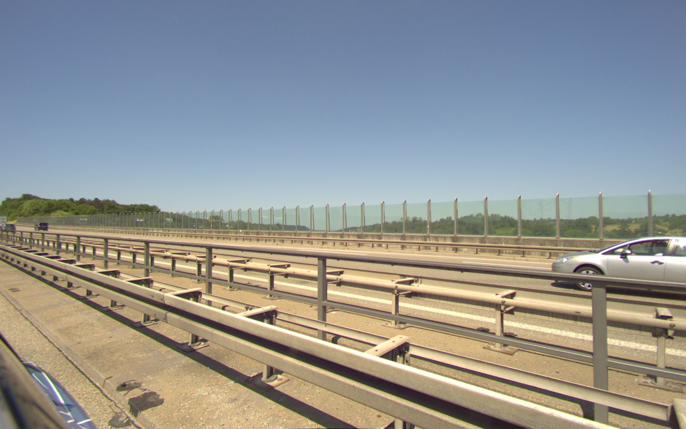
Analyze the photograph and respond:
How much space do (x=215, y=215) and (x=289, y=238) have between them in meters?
15.7

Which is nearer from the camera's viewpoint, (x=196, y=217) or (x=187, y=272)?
(x=187, y=272)

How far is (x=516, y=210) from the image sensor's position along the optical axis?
21779 millimetres

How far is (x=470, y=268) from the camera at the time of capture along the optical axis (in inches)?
575

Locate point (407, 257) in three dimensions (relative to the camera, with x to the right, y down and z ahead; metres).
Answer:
(4.12, 2.53, 21.06)

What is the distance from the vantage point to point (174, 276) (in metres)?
9.41

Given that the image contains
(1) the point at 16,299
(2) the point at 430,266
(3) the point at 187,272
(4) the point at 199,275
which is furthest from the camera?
(2) the point at 430,266

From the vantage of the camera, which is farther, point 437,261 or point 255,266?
point 437,261

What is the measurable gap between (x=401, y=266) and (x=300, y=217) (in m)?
20.8

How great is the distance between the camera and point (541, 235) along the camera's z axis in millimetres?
20739

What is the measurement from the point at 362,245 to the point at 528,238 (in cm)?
1211

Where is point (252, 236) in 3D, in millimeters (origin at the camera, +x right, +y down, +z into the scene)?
(-9355, 2495, 39090)

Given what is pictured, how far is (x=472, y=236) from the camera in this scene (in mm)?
23328

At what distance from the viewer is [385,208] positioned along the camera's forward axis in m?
28.0

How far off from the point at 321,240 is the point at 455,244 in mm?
11857

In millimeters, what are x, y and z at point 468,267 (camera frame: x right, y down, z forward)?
(5500, 2201, 14997)

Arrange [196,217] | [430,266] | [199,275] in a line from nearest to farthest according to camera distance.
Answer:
[199,275]
[430,266]
[196,217]

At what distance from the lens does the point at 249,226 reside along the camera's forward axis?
131 ft

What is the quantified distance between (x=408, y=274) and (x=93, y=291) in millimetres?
8774

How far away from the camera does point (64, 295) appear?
22.5ft

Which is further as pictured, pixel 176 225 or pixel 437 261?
pixel 176 225

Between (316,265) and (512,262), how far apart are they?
10515 millimetres

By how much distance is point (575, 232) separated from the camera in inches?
773
